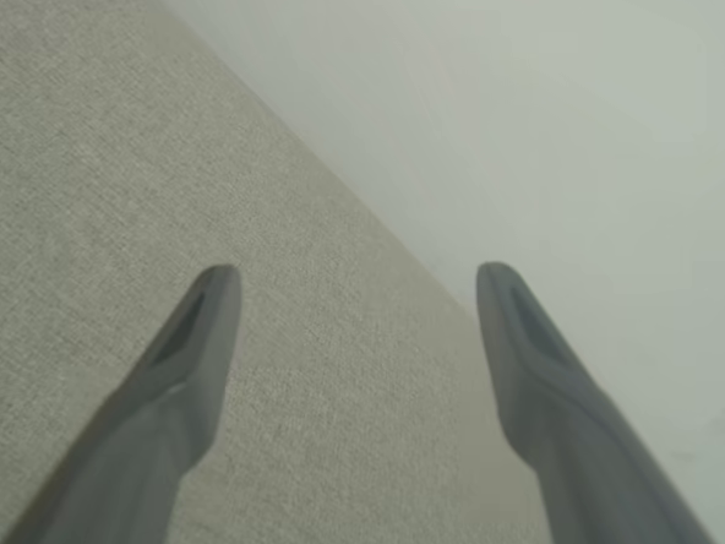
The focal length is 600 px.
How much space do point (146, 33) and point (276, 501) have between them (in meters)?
0.276

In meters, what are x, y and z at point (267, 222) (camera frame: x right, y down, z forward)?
(-0.054, -0.028, 0.340)

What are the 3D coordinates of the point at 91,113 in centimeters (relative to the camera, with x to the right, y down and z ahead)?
(-12.5, -7.3, 27.4)

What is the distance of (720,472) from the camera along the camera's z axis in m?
0.863

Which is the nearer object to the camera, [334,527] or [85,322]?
[85,322]

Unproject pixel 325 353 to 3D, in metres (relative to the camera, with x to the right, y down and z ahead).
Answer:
(-0.020, 0.042, 0.316)

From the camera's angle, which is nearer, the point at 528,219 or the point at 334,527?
the point at 334,527

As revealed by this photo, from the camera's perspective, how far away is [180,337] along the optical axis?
0.089m

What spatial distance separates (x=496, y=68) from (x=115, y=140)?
0.397 metres

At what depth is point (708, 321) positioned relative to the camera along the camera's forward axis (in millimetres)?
711

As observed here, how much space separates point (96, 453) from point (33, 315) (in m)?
0.158

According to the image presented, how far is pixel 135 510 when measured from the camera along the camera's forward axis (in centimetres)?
6.9

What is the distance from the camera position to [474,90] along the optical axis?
57.7 centimetres

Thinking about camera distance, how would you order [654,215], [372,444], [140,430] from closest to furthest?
[140,430]
[372,444]
[654,215]

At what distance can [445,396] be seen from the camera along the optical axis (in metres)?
0.394

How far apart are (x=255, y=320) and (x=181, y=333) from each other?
0.656 ft

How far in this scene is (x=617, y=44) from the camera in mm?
537

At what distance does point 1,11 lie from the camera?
0.263 m

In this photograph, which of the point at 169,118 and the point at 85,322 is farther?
the point at 169,118

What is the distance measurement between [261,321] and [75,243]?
3.61 inches

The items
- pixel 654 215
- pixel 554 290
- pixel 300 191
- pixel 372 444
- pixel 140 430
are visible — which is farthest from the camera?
pixel 554 290

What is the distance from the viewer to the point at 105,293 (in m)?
0.232

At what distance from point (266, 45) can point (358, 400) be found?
39.3 cm
